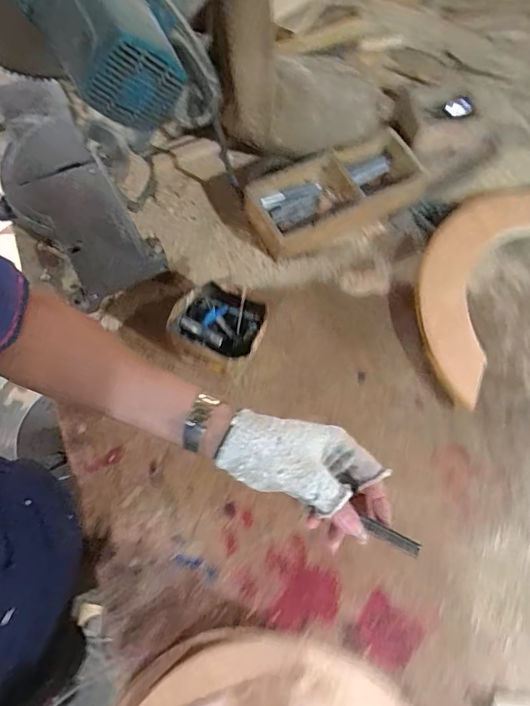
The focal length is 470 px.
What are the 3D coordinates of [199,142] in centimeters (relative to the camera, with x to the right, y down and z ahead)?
(-11.3, -36.5, 81.0)

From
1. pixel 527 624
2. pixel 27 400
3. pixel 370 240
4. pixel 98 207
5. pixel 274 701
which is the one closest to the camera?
pixel 274 701

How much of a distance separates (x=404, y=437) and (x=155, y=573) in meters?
0.379

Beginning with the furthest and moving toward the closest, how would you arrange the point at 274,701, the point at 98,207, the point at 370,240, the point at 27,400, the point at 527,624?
the point at 27,400 → the point at 370,240 → the point at 98,207 → the point at 527,624 → the point at 274,701

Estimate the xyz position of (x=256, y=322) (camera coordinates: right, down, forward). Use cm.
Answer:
(-1.3, -4.4, 68.1)

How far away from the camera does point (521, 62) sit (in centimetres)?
87.6

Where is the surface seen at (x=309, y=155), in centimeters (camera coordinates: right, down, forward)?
(7.3, -32.5, 77.2)

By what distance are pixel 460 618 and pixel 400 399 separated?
28.8 centimetres

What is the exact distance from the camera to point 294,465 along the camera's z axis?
375mm

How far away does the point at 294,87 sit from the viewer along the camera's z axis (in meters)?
0.736

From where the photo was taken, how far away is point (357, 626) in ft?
1.914

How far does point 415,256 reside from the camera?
77.2 cm

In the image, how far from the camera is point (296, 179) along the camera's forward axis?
2.556 feet

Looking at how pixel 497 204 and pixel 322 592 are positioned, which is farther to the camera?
pixel 497 204

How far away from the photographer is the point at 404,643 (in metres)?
0.577

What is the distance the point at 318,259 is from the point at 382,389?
23.7 cm

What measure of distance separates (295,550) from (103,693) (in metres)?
0.862

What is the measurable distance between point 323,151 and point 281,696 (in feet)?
2.458

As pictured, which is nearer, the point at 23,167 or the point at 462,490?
the point at 462,490

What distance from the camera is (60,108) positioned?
0.740 m

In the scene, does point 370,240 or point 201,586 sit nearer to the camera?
point 201,586

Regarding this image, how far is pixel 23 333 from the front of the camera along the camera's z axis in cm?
40.6

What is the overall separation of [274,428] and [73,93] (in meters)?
0.672
